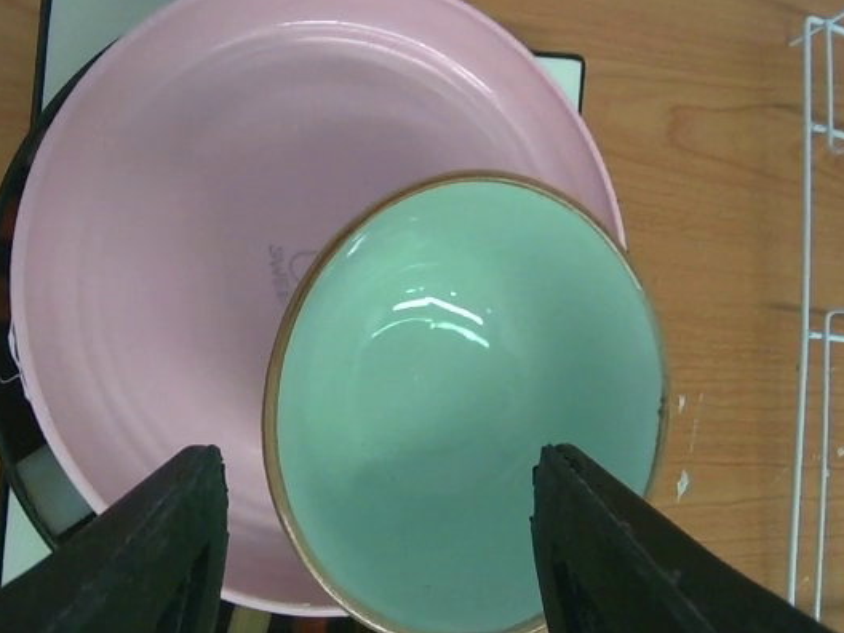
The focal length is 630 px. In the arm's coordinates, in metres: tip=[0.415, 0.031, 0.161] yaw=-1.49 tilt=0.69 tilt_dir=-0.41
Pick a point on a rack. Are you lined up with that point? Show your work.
Rack: pixel (841, 45)
Going straight down, the gripper lands at: (293, 440)
Error right in the picture ≈ 0.360 m
Error up in the picture ≈ 0.208 m
Picture right, in the arm's axes = (cos(yaw), sin(yaw)) = (cos(-1.49), sin(-1.49)) = (0.081, -0.997)
Picture up, in the arm's axes = (-sin(yaw), cos(yaw)) = (0.997, 0.081)
Move = error right · picture right + error up · picture up = 0.360 · (0.081, -0.997) + 0.208 · (0.997, 0.081) = (0.237, -0.342) m
New position = tip + move = (0.415, 0.031) + (0.237, -0.342) = (0.652, -0.311) m
Distance to move = √(0.237² + (-0.342)²) = 0.416 m
Lined up (within 0.02 m)? 0.416 ≥ 0.02, so no
